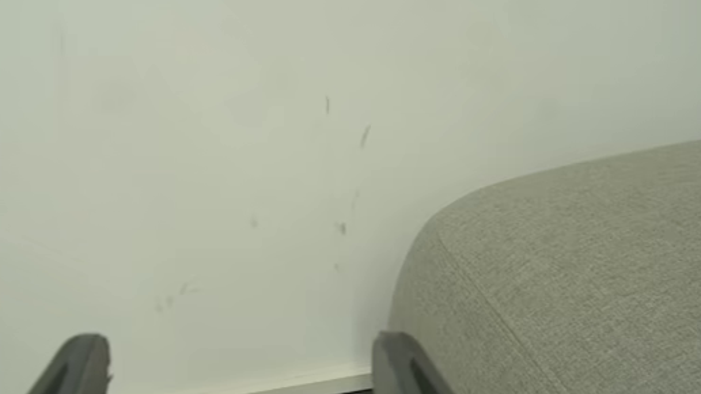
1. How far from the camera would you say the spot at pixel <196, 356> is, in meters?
0.712 m.
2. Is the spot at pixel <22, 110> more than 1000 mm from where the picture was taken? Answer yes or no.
No.
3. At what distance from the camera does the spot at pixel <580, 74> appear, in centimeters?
68.0 cm.
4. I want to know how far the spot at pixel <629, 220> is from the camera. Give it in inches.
17.3 in.
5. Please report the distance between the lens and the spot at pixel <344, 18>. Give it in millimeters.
627 mm.
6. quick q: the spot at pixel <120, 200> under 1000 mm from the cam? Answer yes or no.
Yes.
